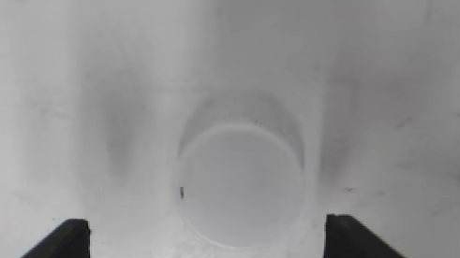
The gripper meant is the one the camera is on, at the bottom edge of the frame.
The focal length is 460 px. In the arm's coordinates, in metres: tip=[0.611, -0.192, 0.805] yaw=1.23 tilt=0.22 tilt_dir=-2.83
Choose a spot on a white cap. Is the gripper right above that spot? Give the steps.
White cap: pixel (240, 181)
Where the gripper would land: (217, 213)
Gap right in the picture ≈ 0.007 m
Gap up in the picture ≈ 0.011 m
Picture right, in the arm's axes = (cos(yaw), sin(yaw)) = (cos(1.23), sin(1.23)) = (0.334, 0.942)
Picture up, in the arm's axes = (-sin(yaw), cos(yaw)) = (-0.942, 0.334)
Move = gap right × picture right + gap up × picture up = 0.007 × (0.334, 0.942) + 0.011 × (-0.942, 0.334) = (-0.008, 0.010) m
Target = tip + move = (0.611, -0.192) + (-0.008, 0.010) = (0.603, -0.182) m
Length of the move = √((-0.008)² + 0.010²) = 0.013 m
Lined up (within 0.02 m)? 0.013 < 0.02, so yes
